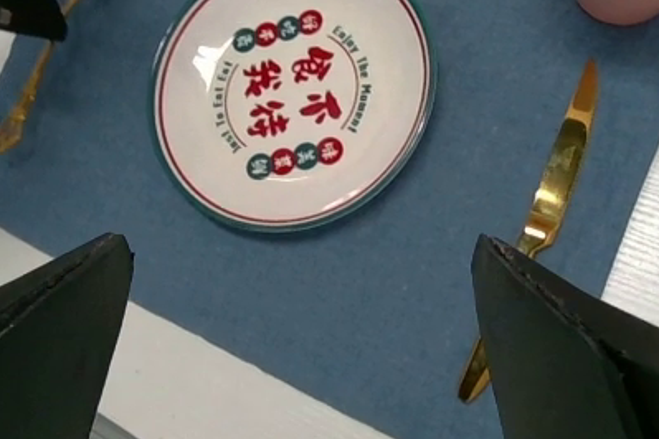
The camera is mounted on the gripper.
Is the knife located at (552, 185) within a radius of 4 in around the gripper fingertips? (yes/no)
no
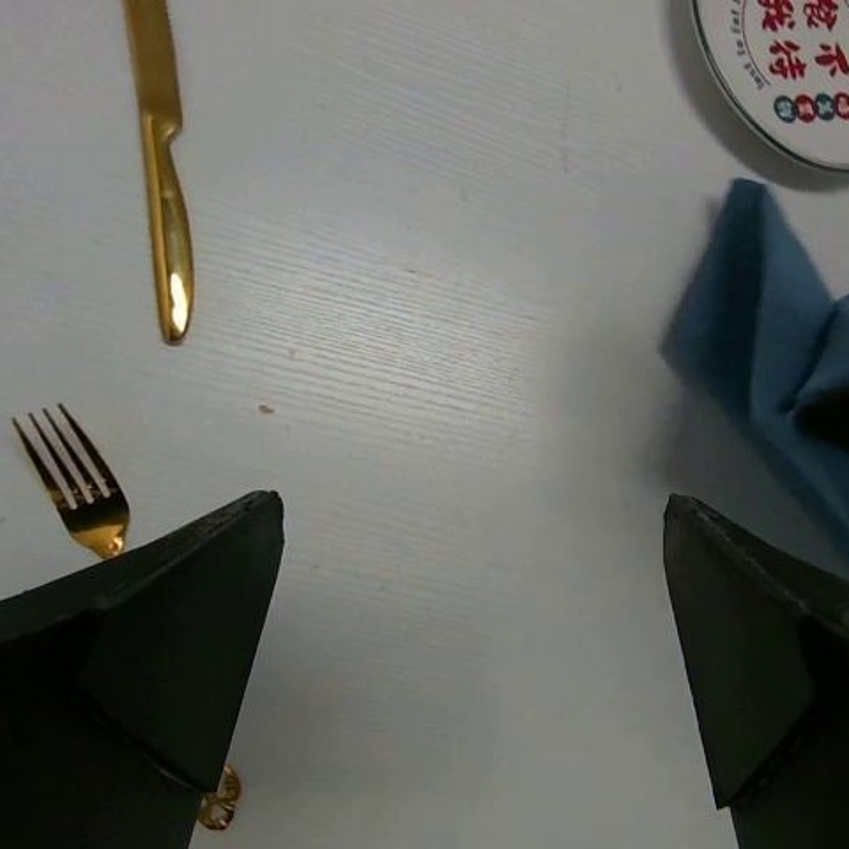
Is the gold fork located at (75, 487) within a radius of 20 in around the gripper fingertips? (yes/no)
yes
